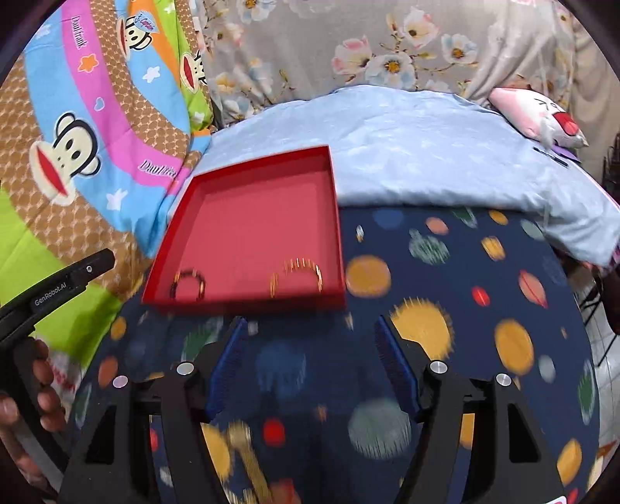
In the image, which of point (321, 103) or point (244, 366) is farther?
point (321, 103)

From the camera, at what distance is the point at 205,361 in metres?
0.077

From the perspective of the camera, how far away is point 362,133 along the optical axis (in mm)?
520

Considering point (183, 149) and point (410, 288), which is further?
point (183, 149)

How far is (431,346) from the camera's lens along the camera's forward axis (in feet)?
0.625

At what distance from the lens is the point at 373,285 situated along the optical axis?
0.251 meters

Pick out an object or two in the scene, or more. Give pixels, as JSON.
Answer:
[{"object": "gold bracelet", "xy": [297, 277]}, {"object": "beaded bracelet", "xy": [189, 285]}, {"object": "blurred gold chain", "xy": [248, 458]}]

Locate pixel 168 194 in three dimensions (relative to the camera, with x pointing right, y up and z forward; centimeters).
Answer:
(-31.0, 14.4, 44.2)

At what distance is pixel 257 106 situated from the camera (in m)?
0.954

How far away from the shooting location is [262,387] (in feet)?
0.634

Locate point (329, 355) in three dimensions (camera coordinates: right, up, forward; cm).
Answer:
(1.6, -8.6, 20.6)

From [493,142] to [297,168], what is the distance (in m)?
0.544

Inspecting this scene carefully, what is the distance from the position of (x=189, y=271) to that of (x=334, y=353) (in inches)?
8.86

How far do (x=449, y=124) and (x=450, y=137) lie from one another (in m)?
0.163

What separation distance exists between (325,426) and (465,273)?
219mm

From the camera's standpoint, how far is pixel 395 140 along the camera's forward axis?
0.469 meters

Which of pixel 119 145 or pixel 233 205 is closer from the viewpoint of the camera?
pixel 233 205

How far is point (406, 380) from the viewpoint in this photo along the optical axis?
7.1 cm
